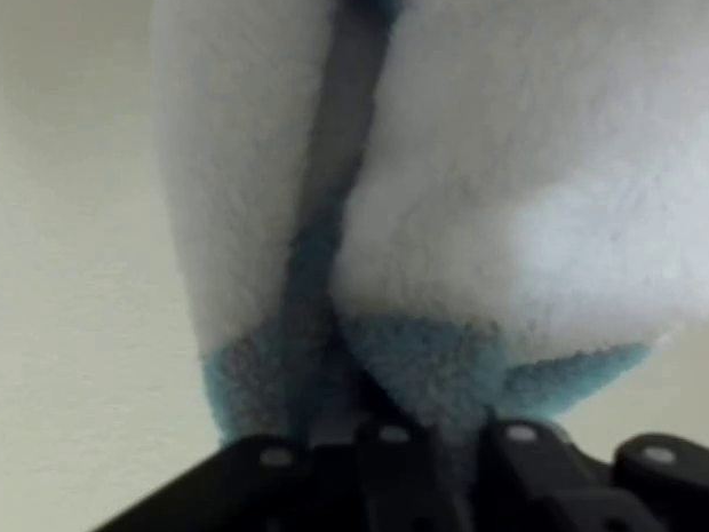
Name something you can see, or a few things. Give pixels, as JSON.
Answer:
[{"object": "towel", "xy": [626, 142]}]

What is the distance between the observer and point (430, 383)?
137mm

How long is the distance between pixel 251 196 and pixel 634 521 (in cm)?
7.6

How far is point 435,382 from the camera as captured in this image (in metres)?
0.14

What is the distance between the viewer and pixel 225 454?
0.390 ft

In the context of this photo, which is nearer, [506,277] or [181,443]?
[506,277]

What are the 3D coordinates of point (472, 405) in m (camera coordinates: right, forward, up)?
(0.019, 0.138, -0.023)

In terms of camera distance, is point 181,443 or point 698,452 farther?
point 181,443

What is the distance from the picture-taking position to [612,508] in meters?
0.10

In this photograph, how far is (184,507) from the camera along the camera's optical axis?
107mm

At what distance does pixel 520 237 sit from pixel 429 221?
0.046 feet

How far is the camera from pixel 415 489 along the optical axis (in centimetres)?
10.9

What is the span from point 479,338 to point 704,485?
0.04 meters

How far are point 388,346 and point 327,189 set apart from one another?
3.0cm

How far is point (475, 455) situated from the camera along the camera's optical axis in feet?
0.46

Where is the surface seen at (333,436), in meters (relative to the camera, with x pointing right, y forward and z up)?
(-0.004, 0.152, -0.031)

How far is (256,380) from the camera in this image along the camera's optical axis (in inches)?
5.74
